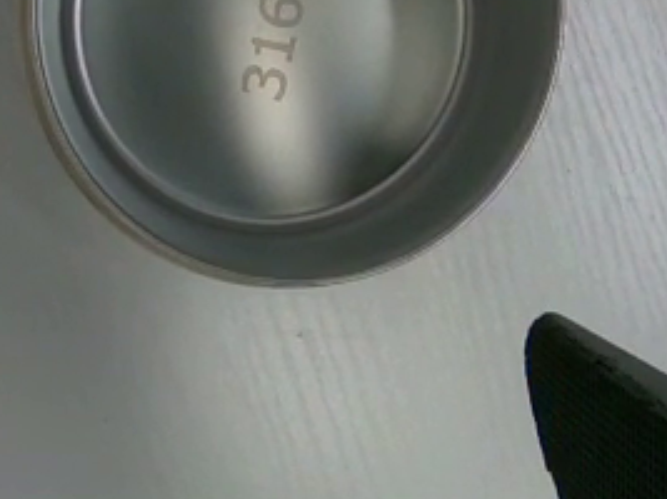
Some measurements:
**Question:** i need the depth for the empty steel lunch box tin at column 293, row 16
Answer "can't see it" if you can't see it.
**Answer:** approximately 24.0cm

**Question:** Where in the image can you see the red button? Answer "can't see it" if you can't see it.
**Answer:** can't see it

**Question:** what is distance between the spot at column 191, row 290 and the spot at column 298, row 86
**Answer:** approximately 6.0cm

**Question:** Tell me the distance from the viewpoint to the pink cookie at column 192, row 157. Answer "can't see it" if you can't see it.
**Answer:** can't see it

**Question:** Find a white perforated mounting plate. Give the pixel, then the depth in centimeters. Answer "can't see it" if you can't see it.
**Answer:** can't see it

